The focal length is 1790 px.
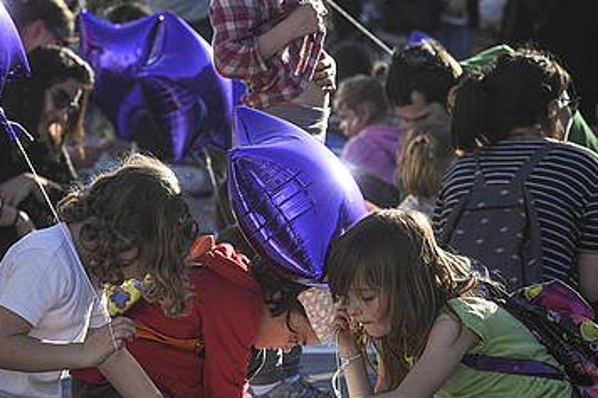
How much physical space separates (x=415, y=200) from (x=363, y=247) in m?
2.19

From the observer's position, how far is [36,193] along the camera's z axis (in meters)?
7.17

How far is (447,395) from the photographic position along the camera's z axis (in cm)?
480

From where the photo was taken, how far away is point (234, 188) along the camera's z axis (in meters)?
4.88

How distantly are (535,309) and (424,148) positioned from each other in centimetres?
205

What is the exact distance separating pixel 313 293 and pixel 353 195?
0.30 m

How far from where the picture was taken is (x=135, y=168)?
4562mm

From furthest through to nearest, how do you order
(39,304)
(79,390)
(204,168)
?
(204,168), (79,390), (39,304)

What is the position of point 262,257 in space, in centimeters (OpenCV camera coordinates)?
(-10, 16, 496)

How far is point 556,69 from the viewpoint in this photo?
578cm

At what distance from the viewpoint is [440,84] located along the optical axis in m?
7.09

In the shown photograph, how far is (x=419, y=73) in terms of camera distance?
23.3ft

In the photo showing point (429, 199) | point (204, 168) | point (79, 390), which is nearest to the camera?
point (79, 390)

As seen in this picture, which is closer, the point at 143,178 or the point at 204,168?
the point at 143,178

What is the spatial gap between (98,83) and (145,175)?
12.0ft

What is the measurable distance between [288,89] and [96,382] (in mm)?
1438

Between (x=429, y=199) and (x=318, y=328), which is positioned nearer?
(x=318, y=328)

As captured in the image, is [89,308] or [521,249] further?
[521,249]

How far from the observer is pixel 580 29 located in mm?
10845

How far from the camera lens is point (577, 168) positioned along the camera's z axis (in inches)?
222

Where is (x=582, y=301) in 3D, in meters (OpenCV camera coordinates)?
(0.77, 0.28, 4.93)

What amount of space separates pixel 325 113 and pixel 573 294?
1.68 metres

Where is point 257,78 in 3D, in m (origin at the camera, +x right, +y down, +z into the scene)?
(-0.14, -0.41, 6.12)
